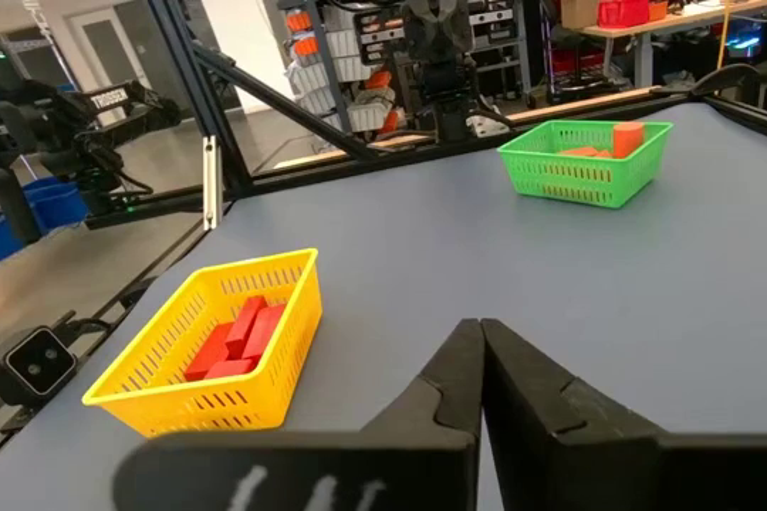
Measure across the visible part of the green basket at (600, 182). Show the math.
Real size ≈ 15.8 cm
Edges: (504, 162), (659, 165)
Apparent size = √((659 - 504)² + (165 - 162)²) = 155 px
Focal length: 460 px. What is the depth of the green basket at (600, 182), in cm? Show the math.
Distance = focal length · real size / apparent size = 460 · 15.8 / 155 = 46.9 cm
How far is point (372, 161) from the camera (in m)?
0.71
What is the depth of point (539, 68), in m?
3.83
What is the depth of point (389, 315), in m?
0.37
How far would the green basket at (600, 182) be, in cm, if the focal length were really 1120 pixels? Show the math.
Distance = focal length · real size / apparent size = 1120 · 15.8 / 155 = 114.2 cm
